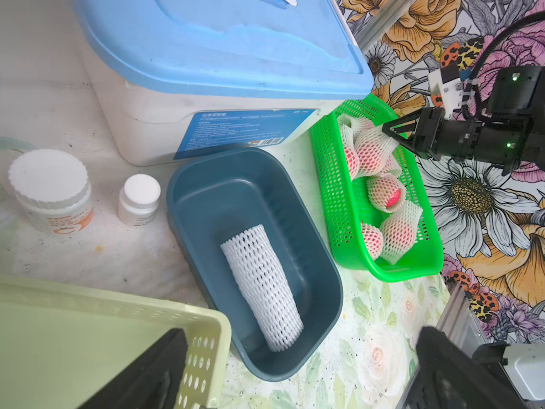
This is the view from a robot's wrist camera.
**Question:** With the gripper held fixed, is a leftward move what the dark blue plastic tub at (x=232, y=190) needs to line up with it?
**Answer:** no

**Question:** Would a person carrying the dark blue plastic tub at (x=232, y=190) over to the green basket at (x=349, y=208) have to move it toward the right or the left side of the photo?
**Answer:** right

